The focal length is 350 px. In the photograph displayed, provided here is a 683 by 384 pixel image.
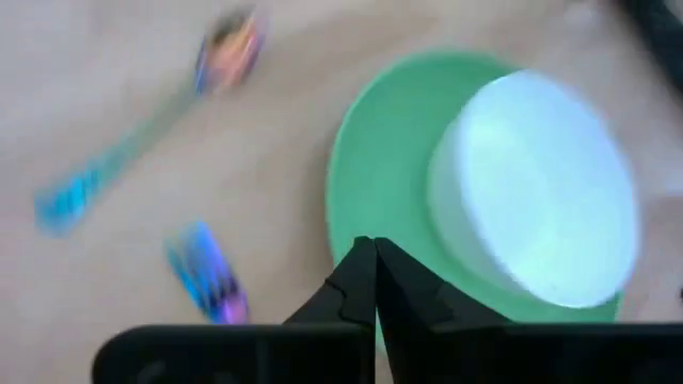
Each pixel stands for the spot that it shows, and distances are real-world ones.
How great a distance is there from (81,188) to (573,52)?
1.556ft

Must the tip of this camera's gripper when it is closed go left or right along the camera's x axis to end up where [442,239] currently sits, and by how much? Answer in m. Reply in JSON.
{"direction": "right", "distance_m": 0.061}

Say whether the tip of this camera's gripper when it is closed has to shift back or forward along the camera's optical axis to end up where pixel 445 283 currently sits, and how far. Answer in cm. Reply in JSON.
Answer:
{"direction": "back", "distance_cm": 3.6}

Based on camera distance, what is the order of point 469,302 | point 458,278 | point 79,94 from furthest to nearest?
point 458,278
point 79,94
point 469,302

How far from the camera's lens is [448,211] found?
22.3 centimetres

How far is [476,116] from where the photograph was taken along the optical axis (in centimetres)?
22.2

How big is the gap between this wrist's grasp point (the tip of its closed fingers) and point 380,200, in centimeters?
13.7

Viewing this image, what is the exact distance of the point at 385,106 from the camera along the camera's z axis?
24.2 cm

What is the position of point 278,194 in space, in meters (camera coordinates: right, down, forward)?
(-0.043, 0.000, 0.227)

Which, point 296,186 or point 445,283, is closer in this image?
point 445,283

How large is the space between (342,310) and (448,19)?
1.095ft

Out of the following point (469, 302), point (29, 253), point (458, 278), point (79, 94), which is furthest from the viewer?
point (458, 278)

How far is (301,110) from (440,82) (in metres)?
0.107

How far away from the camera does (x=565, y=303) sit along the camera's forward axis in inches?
8.14

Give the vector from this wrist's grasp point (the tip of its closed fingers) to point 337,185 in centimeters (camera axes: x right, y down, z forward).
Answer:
(-1.4, -2.5, 9.3)

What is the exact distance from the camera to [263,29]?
250 mm

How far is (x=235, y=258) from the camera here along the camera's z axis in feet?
0.687

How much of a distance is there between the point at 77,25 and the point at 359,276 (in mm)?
239

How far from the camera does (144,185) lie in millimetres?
200

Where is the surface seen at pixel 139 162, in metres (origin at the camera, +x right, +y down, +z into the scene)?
(-0.120, -0.019, 0.201)

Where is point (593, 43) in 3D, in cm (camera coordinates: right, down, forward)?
(29.5, -18.0, 40.3)

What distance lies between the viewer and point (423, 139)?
0.868 ft

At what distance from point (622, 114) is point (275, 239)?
1.385ft

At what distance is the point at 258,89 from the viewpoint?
0.780ft

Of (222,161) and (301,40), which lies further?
(301,40)

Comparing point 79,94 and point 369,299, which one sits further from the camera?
point 79,94

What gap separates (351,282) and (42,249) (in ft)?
0.615
